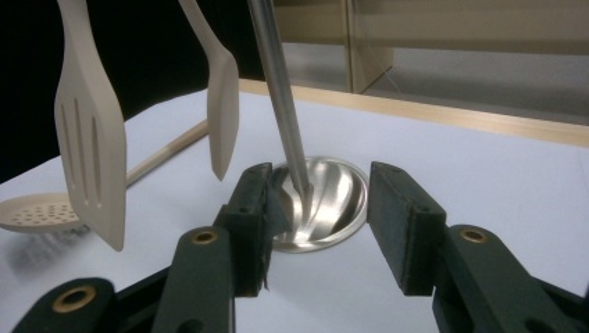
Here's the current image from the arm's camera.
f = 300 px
the spot at (100, 101) distance to camera ... 5.0 inches
depth reading for the spot at (513, 89) ... 66.5 inches
spatial distance the spot at (407, 186) to the spot at (100, 101) ... 5.0 inches
